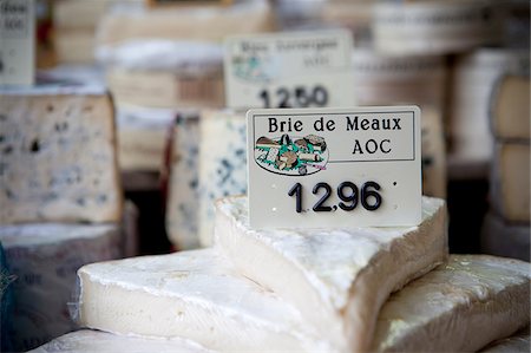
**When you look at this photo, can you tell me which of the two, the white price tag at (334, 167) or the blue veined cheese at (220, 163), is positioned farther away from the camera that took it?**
the blue veined cheese

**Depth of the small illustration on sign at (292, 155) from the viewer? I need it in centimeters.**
roughly 74.4 cm

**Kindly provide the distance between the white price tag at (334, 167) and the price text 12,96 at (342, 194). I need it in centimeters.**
roughly 1.7 cm

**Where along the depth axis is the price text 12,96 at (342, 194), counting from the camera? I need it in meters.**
roughly 0.747 m

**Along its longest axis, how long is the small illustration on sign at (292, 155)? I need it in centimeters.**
roughly 4.3 cm

